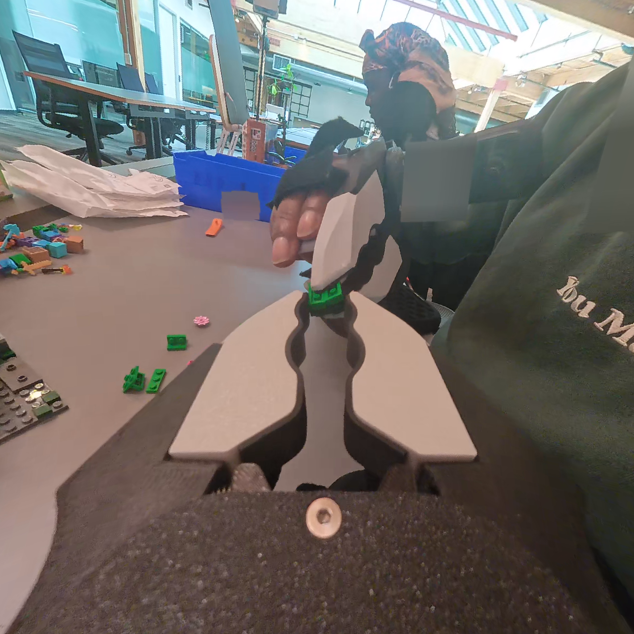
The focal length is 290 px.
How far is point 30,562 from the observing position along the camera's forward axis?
5.83 inches

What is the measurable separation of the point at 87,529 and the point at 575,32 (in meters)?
7.017

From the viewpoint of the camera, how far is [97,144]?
2.704m

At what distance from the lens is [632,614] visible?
149mm

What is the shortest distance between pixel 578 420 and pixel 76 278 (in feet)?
1.578

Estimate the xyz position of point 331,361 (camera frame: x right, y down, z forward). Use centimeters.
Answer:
(1.7, 4.8, 31.3)

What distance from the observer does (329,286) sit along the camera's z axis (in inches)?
5.48

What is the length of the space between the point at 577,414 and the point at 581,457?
2.6 centimetres

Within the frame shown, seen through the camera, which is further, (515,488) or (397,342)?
(397,342)

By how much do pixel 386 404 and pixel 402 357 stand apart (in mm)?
20

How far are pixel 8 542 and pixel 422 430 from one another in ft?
0.704

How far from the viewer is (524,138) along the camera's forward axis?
165mm

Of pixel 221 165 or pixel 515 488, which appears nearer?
pixel 515 488

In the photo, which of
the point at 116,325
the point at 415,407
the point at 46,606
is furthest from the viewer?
the point at 116,325

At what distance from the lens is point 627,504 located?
0.143 meters

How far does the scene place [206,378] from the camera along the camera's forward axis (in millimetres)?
82

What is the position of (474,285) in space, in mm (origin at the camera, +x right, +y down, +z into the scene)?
(170, -33, 305)

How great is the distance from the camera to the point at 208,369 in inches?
3.33

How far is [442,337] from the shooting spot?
348 millimetres

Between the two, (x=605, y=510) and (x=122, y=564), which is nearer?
(x=122, y=564)

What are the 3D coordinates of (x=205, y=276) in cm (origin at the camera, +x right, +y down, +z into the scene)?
(-15.3, -5.6, 41.1)

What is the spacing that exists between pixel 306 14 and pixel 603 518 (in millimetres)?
7087

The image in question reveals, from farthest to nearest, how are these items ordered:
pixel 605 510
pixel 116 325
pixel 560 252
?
pixel 116 325 > pixel 560 252 > pixel 605 510
